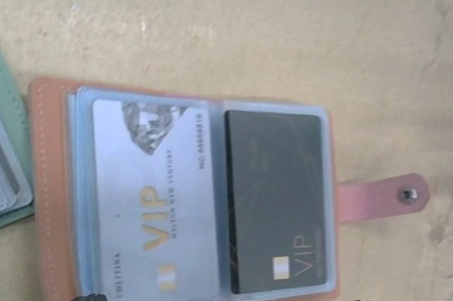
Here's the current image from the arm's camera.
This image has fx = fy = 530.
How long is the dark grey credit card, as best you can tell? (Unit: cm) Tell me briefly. I'd say 8.4 centimetres.
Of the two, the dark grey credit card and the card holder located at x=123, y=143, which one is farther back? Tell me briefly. The dark grey credit card, it's more distant.
